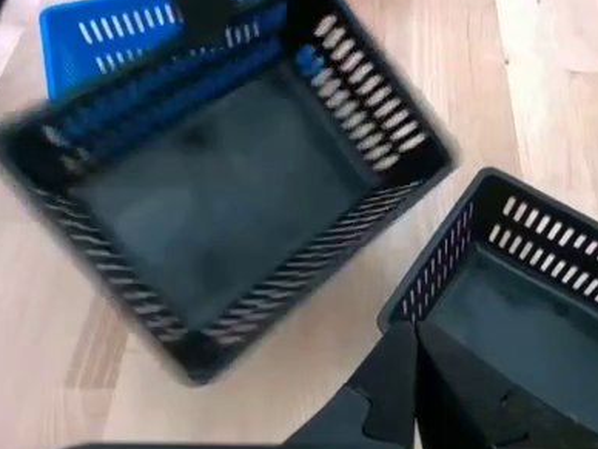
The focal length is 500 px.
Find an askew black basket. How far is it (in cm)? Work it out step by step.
Pixel: (222, 168)
Edge pixels: (91, 264), (369, 37)
Span in the image = sqrt((369 - 91)^2 + (264 - 37)^2) = 359 px
True span: about 15.5 cm
Distance = focal length * true span / span in the image = 500 * 15.5 / 359 = 21.6 cm
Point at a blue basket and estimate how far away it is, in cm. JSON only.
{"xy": [102, 30], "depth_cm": 32.8}
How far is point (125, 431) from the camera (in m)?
0.25
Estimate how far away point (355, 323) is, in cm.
28.0
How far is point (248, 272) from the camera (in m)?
0.23
